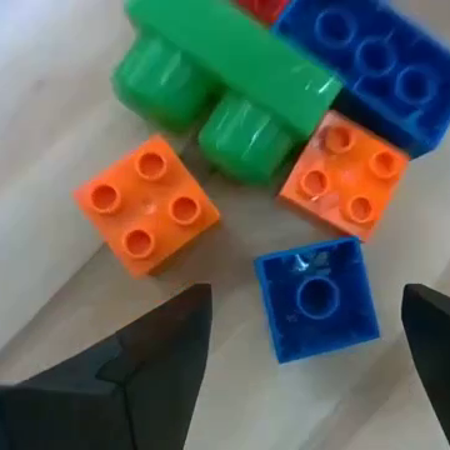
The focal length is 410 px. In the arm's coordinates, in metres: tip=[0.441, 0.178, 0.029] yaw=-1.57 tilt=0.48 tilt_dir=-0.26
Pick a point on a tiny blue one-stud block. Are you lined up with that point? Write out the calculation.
Tiny blue one-stud block: at (311, 276)
Where the gripper would land: (301, 297)
Offset right in the picture: about 0.002 m
Offset up in the picture: about 0.006 m
Picture right, in the arm's axes = (cos(yaw), sin(yaw)) = (cos(-1.57), sin(-1.57)) = (0.001, -1.000)
Picture up, in the arm's axes = (-sin(yaw), cos(yaw)) = (1.000, 0.001)
Move = offset right * picture right + offset up * picture up = 0.002 * (0.001, -1.000) + 0.006 * (1.000, 0.001) = (0.006, -0.002) m
New position = tip + move = (0.441, 0.178) + (0.006, -0.002) = (0.447, 0.176) m
Length of the move = sqrt(0.006^2 + (-0.002)^2) = 0.006 m
Lined up (within 0.02 m)? 0.006 < 0.02, so yes
